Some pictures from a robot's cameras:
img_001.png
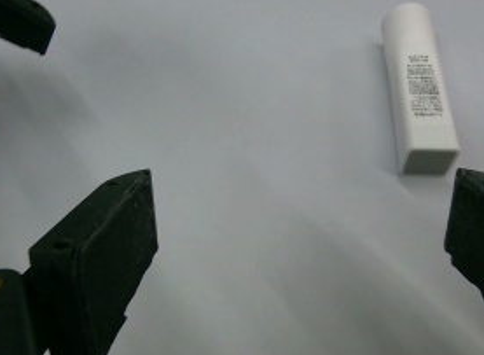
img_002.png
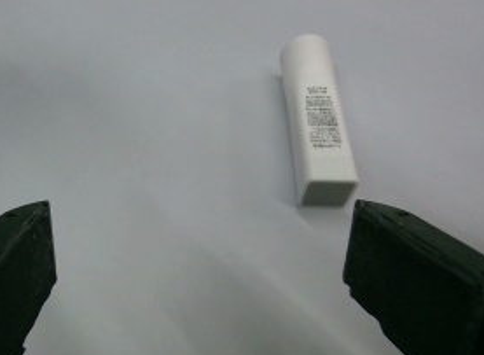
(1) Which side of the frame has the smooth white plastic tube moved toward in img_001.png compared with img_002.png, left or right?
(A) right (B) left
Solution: (A)
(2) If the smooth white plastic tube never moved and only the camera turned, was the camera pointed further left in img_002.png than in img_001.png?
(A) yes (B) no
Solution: (B)
